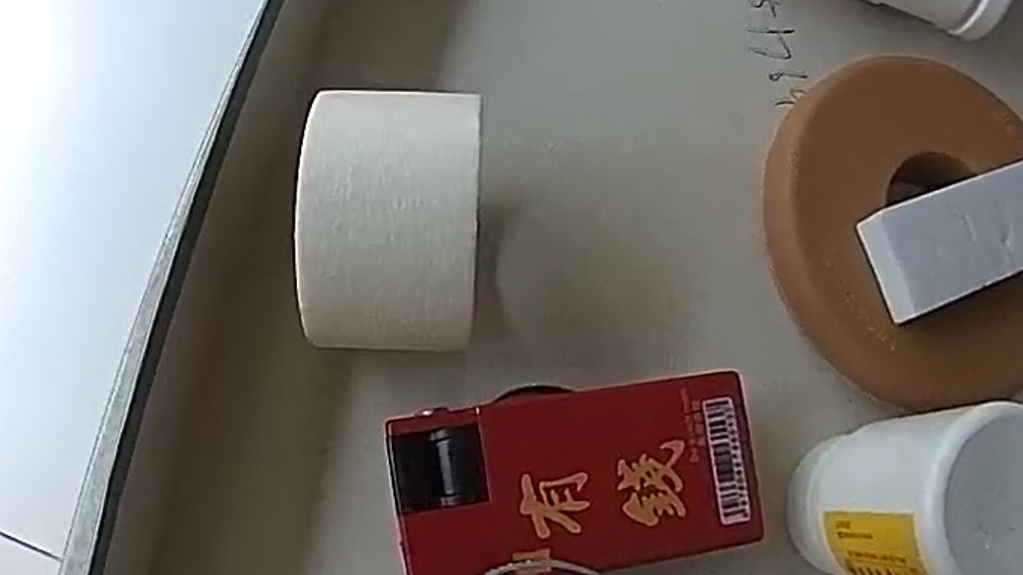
<question>For the small white jar at pixel (948,508) to end up horizontally centred in the image, which way sideways does it need to move?</question>
<answer>Left.</answer>
<question>For the small white jar at pixel (948,508), the stationary target, which direction must the white tape roll at pixel (386,161) be moved horizontally in the image?</question>
<answer>Right.</answer>
<question>Getting the red box at pixel (629,474) to the small white jar at pixel (948,508) means moving it which way on screen, right or left?</question>
<answer>Right.</answer>
